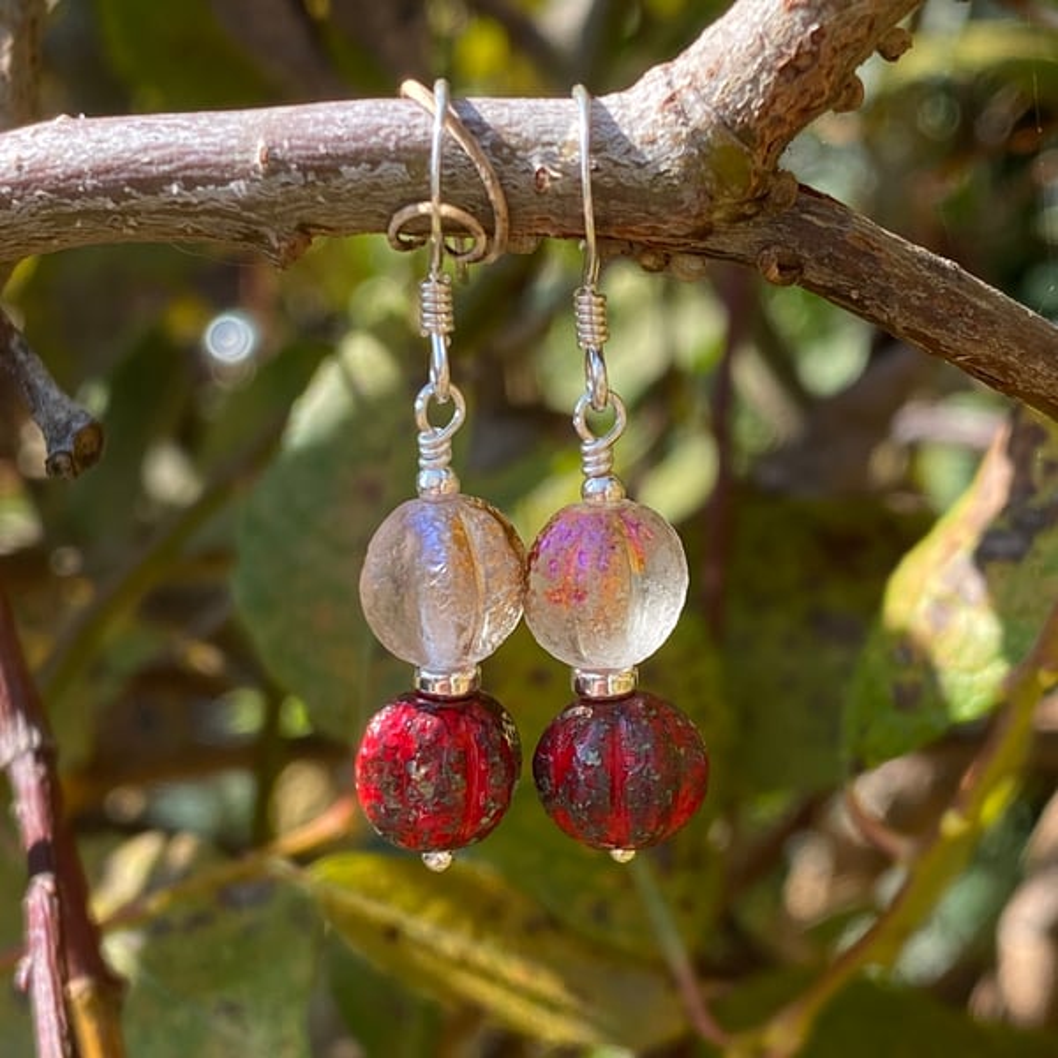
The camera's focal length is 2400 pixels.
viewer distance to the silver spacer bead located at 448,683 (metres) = 0.12
